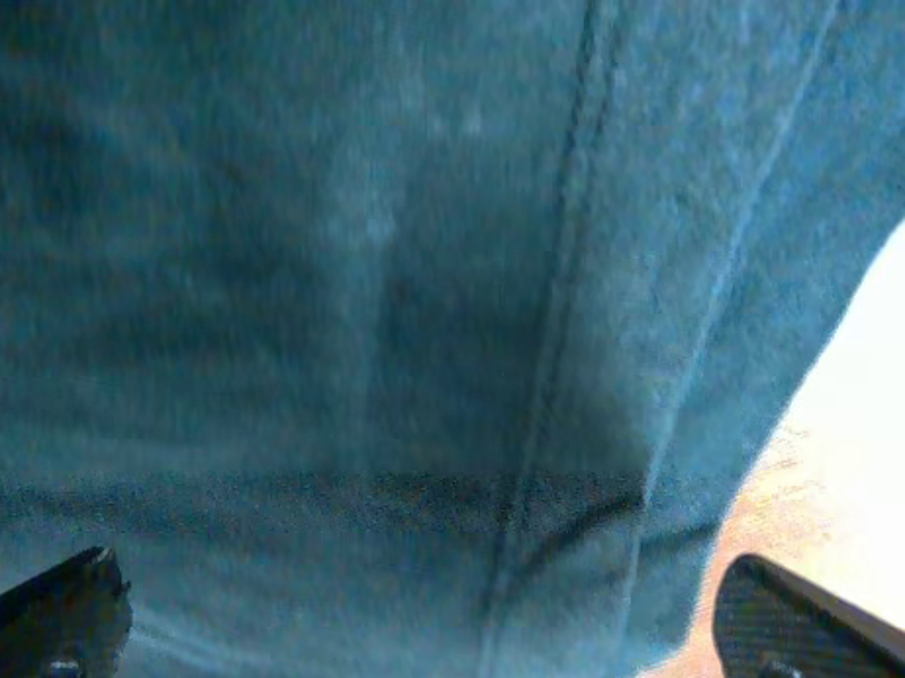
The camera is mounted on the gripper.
Relative to where the gripper currently aims, the cloth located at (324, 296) lies two centimetres left and four centimetres up.
In camera coordinates, the cloth has a depth of ten centimetres.
